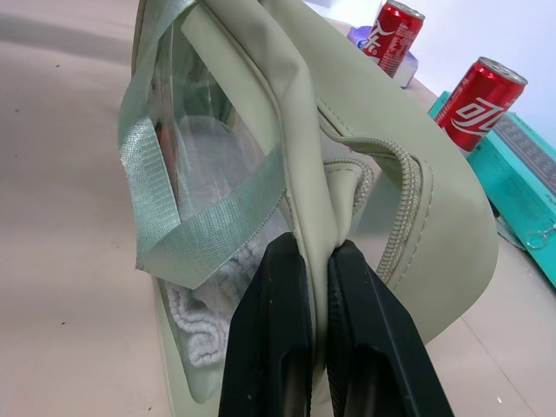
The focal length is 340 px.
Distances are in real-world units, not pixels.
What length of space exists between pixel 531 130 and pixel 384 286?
2.008 feet

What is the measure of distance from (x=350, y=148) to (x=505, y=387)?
0.796 ft

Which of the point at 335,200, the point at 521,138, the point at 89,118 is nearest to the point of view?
the point at 335,200

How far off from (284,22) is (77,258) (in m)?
0.18

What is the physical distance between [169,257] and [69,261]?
0.11 metres

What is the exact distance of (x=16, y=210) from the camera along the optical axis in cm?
22.1

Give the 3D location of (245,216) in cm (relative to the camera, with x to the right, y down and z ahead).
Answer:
(-1.0, 0.3, 11.7)

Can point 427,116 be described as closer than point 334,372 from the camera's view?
No

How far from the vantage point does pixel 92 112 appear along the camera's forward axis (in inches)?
12.26

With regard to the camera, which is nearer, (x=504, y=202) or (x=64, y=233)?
(x=64, y=233)

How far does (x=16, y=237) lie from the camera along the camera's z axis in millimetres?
208

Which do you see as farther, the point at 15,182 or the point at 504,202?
the point at 504,202

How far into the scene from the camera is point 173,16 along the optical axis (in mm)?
148

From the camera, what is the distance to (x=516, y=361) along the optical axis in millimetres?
263

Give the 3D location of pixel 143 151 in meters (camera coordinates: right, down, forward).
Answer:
(-0.076, -0.033, 0.198)

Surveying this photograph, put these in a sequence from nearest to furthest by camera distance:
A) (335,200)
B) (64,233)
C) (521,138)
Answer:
1. (335,200)
2. (64,233)
3. (521,138)

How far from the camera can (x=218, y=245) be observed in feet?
0.41

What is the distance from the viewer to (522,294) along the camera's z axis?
324 millimetres

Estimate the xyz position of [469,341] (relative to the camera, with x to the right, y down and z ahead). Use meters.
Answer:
(0.150, 0.103, 0.263)

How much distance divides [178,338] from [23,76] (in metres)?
0.29

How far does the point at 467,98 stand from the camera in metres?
0.34

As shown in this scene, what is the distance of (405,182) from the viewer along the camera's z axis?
90 mm

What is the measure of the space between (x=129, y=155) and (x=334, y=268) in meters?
0.17
